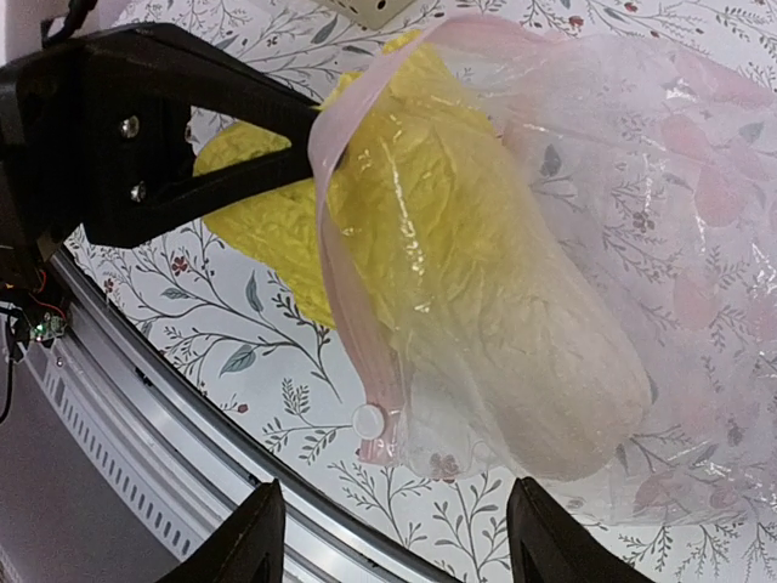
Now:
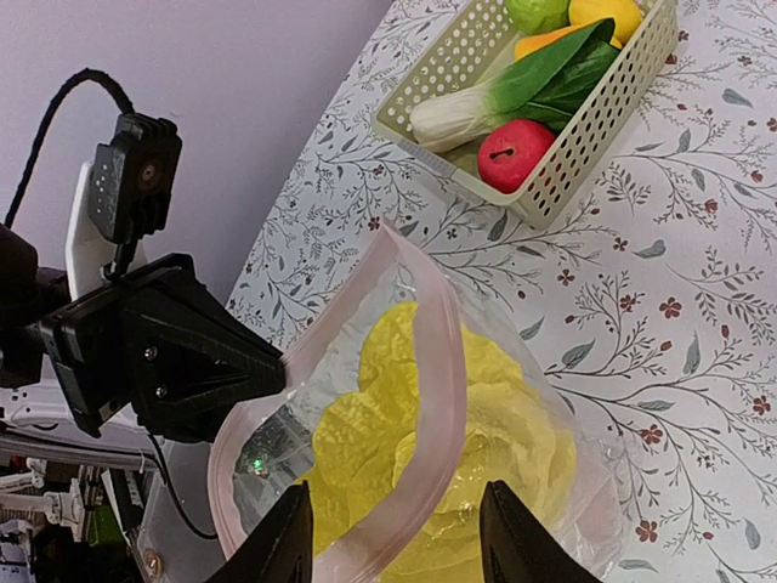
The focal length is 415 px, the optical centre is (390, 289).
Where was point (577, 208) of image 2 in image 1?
[418, 11]
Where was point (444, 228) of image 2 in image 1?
[265, 37]
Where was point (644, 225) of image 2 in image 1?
[495, 28]
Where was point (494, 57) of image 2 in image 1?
out of view
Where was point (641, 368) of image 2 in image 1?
hidden
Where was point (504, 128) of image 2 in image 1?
out of view
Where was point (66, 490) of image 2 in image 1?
out of view
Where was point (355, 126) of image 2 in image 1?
out of view
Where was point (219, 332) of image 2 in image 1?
moved
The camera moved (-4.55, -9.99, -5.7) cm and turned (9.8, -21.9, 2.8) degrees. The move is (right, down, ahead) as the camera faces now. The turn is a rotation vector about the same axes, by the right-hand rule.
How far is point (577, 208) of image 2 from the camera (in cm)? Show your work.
Same point in image 1: (418, 11)
Lens distortion: too large to triangulate
Depth ≈ 33.6 cm
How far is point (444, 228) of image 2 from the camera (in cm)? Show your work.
Same point in image 1: (265, 37)
Lens distortion: too large to triangulate
Depth ≈ 41.8 cm
